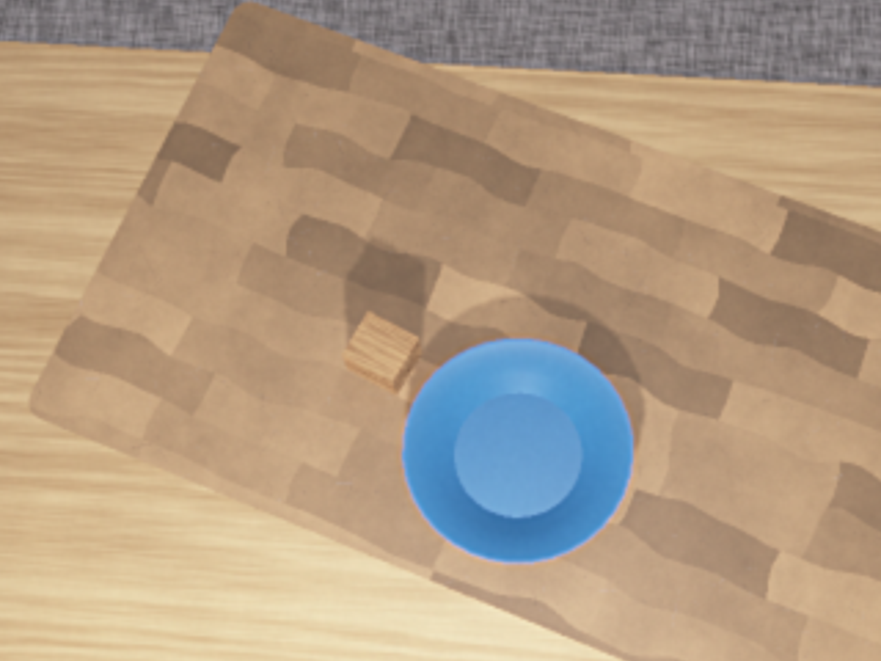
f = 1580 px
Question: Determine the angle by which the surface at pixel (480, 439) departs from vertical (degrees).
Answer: 90

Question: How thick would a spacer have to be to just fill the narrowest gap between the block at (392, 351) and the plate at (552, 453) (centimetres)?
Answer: 1.6

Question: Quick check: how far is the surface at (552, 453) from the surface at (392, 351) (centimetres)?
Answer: 12.3

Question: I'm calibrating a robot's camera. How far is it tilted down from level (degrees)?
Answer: 71

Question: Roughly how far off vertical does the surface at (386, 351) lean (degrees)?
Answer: 89

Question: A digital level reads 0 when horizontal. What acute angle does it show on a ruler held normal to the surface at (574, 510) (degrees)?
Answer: 63

